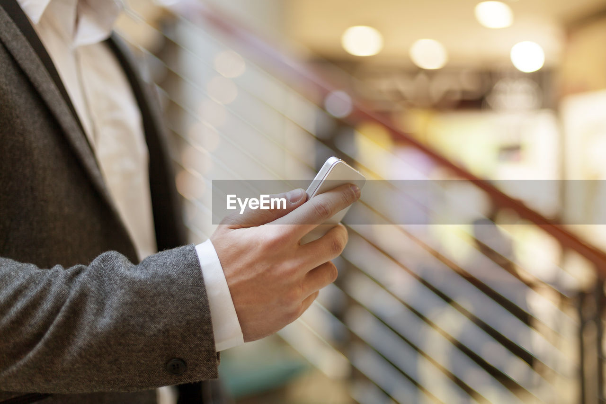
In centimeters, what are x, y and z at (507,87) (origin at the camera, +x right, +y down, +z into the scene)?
(255, -143, 574)

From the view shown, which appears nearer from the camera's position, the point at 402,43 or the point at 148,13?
the point at 148,13

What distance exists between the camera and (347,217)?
212cm

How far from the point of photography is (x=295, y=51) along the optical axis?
333 cm

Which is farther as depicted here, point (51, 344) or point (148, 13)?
point (148, 13)

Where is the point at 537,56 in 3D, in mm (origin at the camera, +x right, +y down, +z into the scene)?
(2787, -1733, 5465)

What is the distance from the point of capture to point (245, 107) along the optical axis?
2893 millimetres

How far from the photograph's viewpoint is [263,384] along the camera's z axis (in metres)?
1.86

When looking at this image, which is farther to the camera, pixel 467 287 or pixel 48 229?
pixel 467 287

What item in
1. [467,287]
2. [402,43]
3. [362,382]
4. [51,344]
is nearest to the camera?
[51,344]

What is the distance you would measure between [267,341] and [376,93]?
3.71 meters

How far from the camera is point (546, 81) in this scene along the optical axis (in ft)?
18.5

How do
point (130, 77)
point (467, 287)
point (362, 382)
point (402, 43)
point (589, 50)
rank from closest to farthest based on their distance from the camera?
point (130, 77) → point (362, 382) → point (467, 287) → point (589, 50) → point (402, 43)

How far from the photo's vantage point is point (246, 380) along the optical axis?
1832mm

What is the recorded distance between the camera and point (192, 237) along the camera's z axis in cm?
205

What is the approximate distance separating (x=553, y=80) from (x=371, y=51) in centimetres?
225

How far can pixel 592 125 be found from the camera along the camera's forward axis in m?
3.87

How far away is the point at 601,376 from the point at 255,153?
2.18 metres

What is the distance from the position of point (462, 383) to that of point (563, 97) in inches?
126

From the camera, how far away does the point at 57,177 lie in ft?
2.05

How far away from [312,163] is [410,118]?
7.00 feet

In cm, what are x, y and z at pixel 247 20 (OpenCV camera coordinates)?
(-35, -115, 293)

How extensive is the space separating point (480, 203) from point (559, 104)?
119cm
